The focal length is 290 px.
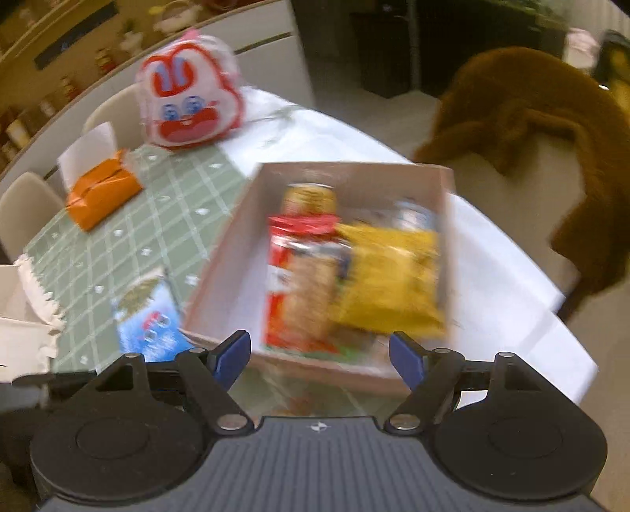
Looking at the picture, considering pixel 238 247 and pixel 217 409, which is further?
pixel 238 247

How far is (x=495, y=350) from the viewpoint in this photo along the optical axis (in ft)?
0.727

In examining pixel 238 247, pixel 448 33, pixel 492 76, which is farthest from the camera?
pixel 448 33

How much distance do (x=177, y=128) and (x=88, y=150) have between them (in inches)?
7.17

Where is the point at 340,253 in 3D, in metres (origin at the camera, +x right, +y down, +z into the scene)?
(0.019, -0.012, 0.252)

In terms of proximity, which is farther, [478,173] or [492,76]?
[478,173]

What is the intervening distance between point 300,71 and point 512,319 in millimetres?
1456

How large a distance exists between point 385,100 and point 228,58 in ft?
6.348

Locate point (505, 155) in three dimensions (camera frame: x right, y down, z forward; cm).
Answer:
(37.3, -22.3, 47.0)

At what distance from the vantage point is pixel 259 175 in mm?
307

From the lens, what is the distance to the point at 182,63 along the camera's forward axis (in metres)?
0.368

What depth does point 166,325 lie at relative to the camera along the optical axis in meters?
0.284

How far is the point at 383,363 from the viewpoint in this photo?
8.38 inches

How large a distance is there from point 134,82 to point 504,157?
134.3cm

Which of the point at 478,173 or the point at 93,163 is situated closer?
the point at 93,163

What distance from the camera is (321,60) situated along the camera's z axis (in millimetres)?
2492

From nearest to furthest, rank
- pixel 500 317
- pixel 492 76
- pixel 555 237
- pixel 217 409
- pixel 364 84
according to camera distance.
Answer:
pixel 217 409 → pixel 500 317 → pixel 555 237 → pixel 492 76 → pixel 364 84

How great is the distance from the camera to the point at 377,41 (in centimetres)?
168.7

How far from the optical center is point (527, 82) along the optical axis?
14.47 inches

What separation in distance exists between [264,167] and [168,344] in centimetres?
21.6

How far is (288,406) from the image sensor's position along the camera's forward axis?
0.231 meters

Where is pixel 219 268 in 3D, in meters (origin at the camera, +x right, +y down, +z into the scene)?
(-0.092, 0.001, 0.261)

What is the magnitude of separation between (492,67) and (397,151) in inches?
48.74
